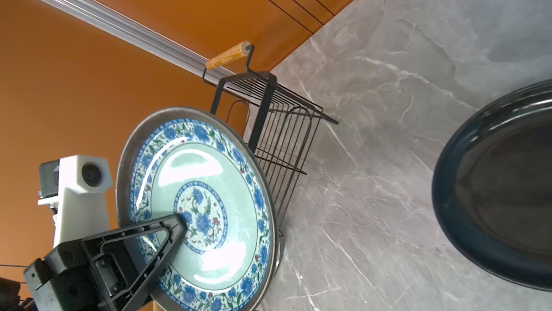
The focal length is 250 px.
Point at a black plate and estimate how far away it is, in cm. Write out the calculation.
Position in the image: (535, 175)
Edge pixels: (534, 84), (534, 287)
Span in pixels = 287 - 84 = 203 px
Actual span ≈ 15.3 cm
Depth = focal length * actual span / span in pixels = 250 * 15.3 / 203 = 18.8 cm
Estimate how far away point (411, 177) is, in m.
0.31
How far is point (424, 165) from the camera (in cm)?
29.9
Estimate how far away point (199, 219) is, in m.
0.19
